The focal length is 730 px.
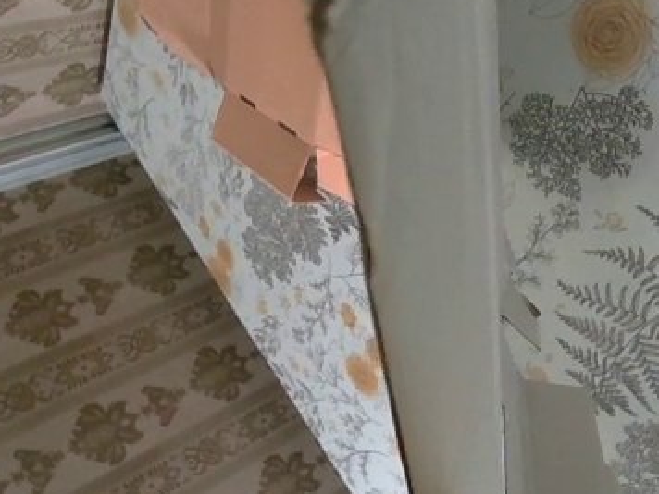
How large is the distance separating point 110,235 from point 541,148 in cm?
59.0

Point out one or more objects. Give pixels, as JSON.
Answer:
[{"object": "paper box", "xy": [428, 209]}]

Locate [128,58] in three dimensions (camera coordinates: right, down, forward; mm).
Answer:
(-198, -187, 737)

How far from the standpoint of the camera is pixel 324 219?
566 mm

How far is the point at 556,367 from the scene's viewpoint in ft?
1.40

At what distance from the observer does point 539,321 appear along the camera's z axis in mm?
424

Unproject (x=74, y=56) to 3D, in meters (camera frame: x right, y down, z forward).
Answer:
(-0.265, -0.199, 0.778)

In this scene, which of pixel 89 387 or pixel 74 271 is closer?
pixel 89 387

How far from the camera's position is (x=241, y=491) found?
0.75 metres

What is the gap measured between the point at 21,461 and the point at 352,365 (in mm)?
341

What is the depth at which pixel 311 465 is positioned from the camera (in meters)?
0.79

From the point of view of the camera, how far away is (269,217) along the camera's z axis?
631 millimetres

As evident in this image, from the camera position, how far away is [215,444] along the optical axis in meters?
0.76

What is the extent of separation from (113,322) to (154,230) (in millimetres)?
129

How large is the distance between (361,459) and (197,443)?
196 millimetres

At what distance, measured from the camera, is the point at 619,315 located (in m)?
0.38

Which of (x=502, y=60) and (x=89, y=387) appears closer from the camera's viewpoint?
(x=502, y=60)
